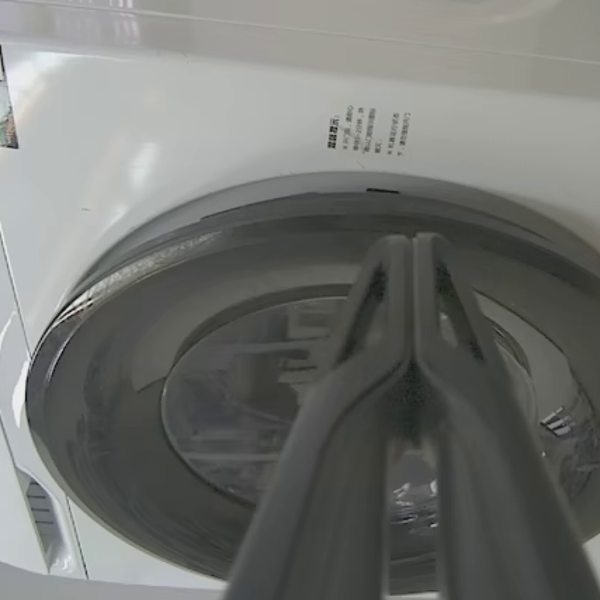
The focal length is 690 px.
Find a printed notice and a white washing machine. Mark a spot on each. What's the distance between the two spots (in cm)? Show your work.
Printed notice: at (368, 129), depth ≈ 39.7 cm
White washing machine: at (149, 80), depth ≈ 38.3 cm
Difference across the image ≈ 12.4 cm
Depth difference = 39.7 − 38.3 = 1.4 cm
Total distance = √(difference across the image² + depth difference²) = √(12.4² + 1.4²) = 12.5 cm
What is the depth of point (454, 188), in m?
0.41
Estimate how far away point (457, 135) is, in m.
0.40
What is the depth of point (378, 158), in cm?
40.6
